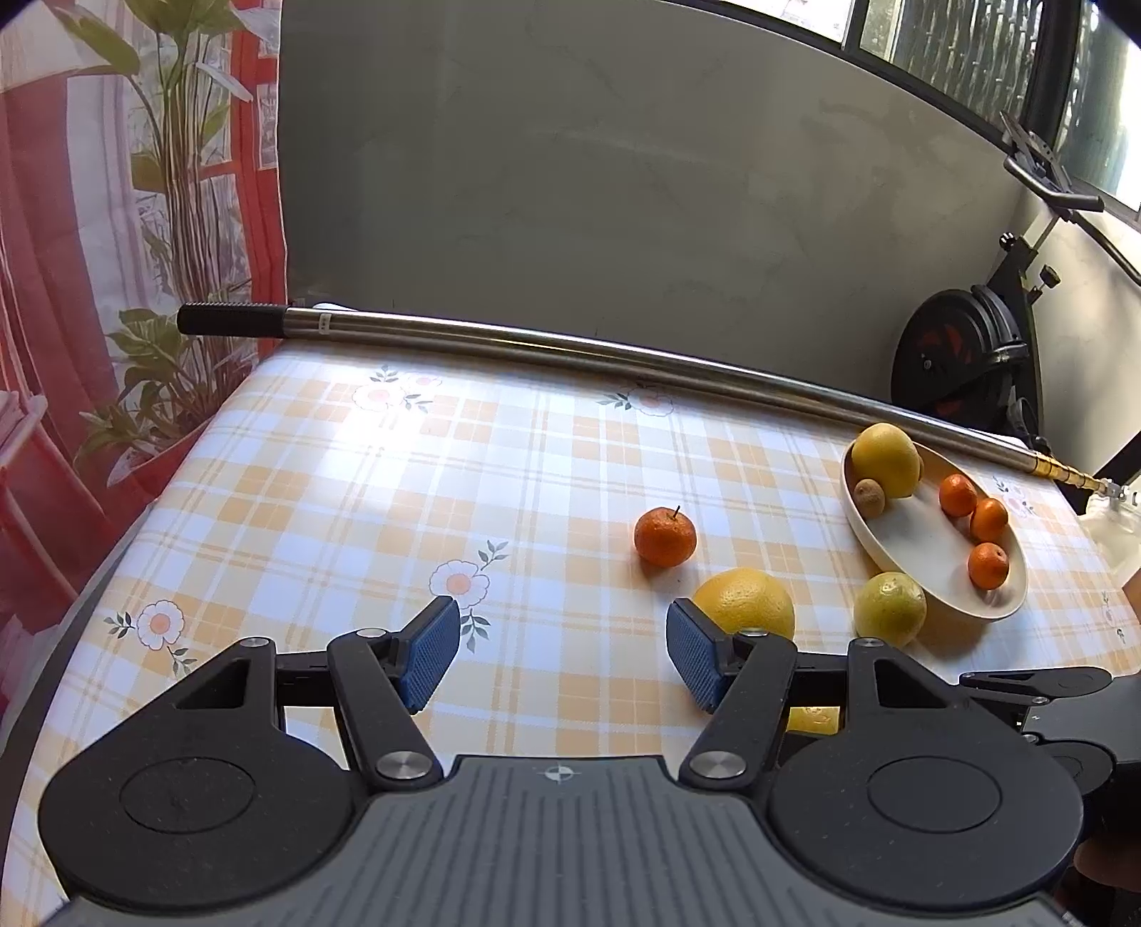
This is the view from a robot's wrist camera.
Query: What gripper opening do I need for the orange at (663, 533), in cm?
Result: Best guess: 3.5 cm.
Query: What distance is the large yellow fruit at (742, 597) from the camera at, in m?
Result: I'd say 0.229 m.
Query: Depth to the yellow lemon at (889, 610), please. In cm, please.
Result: 25.6 cm or so.
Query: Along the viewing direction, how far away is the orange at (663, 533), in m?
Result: Roughly 0.287 m from the viewpoint.
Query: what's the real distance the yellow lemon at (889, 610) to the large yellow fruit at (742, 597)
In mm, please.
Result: I'd say 110 mm.
